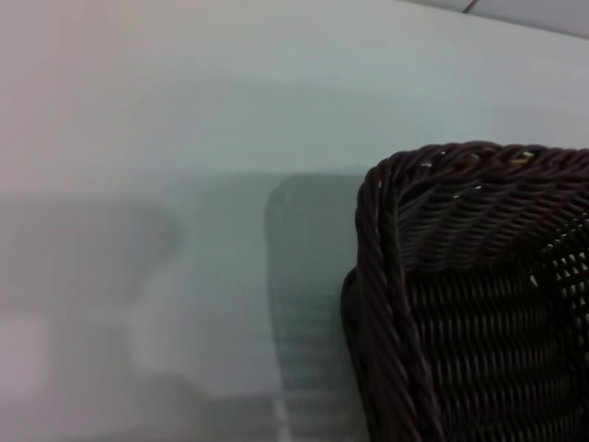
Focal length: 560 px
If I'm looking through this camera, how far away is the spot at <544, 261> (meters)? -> approx. 0.379 m
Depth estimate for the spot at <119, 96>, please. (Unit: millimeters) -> approx. 330 mm
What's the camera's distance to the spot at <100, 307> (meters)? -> approx. 0.280 m
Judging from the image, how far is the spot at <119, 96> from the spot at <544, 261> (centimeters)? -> approx. 29.2 cm
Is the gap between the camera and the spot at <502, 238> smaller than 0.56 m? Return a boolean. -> true
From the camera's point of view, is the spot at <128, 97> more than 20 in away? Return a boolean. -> false
